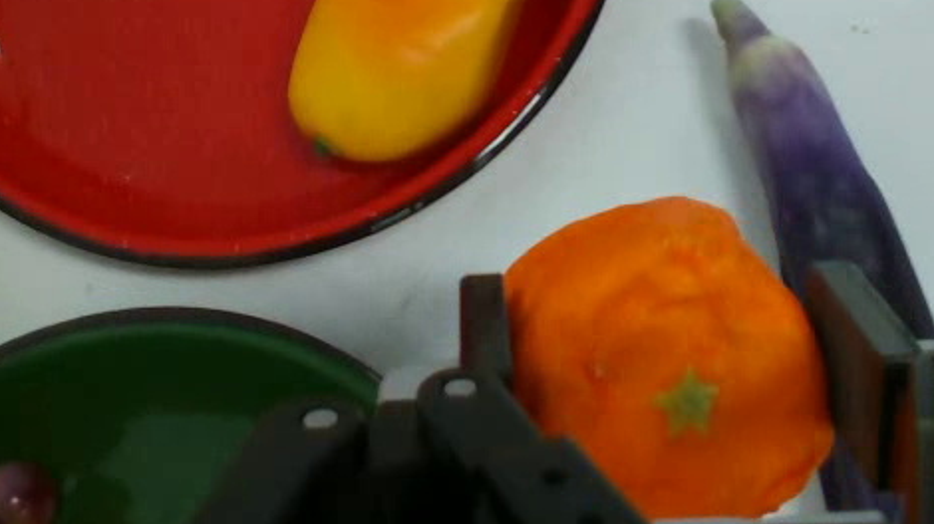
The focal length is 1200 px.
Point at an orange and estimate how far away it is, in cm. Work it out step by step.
Location: (672, 354)
Edges: (562, 229), (779, 504)
Span in pixels = √((779 - 562)² + (504 - 229)²) = 350 px
Real span ≈ 5.4 cm
Distance = focal length × real span / span in pixels = 1200 × 5.4 / 350 = 18.5 cm
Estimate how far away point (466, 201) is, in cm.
37.5
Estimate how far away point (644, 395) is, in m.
0.169
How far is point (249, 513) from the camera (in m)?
0.118
